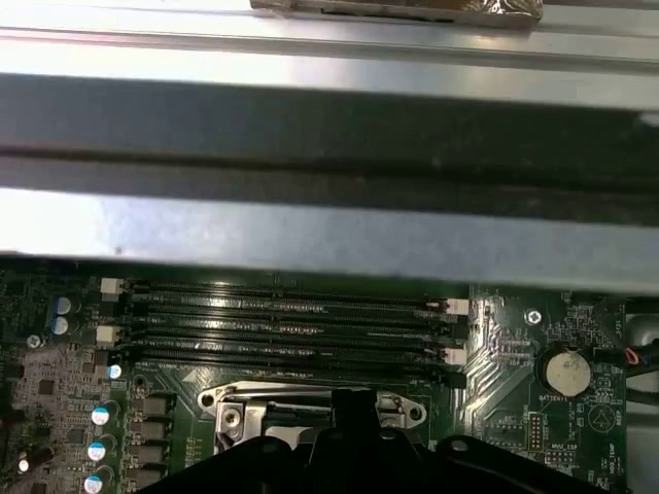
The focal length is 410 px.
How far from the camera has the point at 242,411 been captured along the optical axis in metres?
0.179

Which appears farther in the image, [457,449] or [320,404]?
[320,404]

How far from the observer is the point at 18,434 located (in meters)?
0.183

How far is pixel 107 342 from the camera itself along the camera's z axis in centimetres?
17.2

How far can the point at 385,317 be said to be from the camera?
186mm

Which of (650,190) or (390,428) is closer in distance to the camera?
(650,190)

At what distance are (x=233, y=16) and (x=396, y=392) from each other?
0.717ft

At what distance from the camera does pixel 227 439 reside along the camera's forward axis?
178 mm

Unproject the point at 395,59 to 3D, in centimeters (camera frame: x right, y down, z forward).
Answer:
(3.8, -10.7, 22.7)

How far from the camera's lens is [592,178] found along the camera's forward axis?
0.041m

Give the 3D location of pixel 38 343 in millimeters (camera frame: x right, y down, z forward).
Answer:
(-132, 42, 184)

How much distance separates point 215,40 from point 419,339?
0.194 meters

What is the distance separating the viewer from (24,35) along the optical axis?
22.8cm

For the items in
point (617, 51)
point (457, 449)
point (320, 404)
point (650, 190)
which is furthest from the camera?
point (617, 51)

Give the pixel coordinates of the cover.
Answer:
(310, 403)

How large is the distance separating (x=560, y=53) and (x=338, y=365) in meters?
0.208

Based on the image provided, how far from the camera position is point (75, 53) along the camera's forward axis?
0.228 metres

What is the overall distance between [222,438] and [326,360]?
0.186 ft
